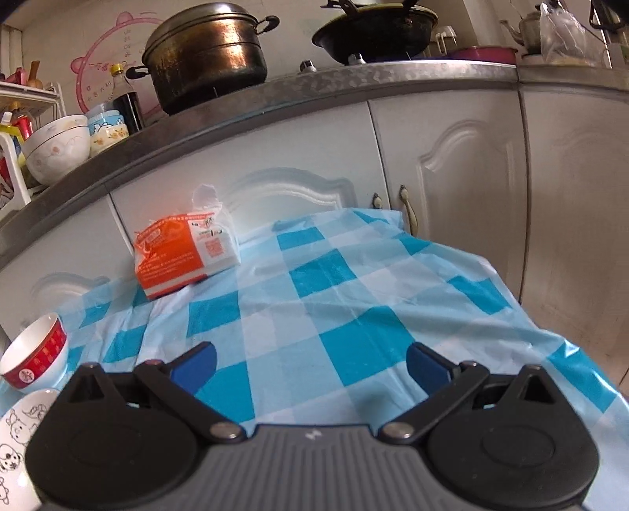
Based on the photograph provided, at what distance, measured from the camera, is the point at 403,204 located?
0.47m

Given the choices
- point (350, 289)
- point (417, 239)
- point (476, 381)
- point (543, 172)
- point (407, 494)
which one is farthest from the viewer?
point (543, 172)

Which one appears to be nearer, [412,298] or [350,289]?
[412,298]

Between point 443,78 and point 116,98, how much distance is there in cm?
67.5

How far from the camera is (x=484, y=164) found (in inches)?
19.21

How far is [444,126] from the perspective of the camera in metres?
0.43

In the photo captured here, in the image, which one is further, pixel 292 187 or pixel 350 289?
pixel 292 187

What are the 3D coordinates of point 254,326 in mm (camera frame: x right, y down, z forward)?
(-49, 43, 241)

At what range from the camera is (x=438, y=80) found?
381 mm

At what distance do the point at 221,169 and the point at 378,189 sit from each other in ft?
0.81

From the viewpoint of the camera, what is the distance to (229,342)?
23.1 centimetres

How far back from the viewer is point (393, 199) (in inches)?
18.44

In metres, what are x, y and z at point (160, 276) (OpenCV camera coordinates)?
(-0.182, 0.002, 0.318)

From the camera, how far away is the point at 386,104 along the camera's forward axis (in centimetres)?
39.8

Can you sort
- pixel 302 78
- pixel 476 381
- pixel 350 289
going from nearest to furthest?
pixel 476 381 < pixel 350 289 < pixel 302 78

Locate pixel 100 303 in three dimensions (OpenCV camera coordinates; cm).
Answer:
(-33.0, 4.4, 36.6)

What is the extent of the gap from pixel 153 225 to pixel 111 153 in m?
0.13

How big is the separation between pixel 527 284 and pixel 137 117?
3.590 feet

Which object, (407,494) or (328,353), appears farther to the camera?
(328,353)

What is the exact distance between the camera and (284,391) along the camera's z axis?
0.571 ft

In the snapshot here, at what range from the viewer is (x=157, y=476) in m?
0.04

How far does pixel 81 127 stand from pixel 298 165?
0.37 m

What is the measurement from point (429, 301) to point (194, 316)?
21.9 cm
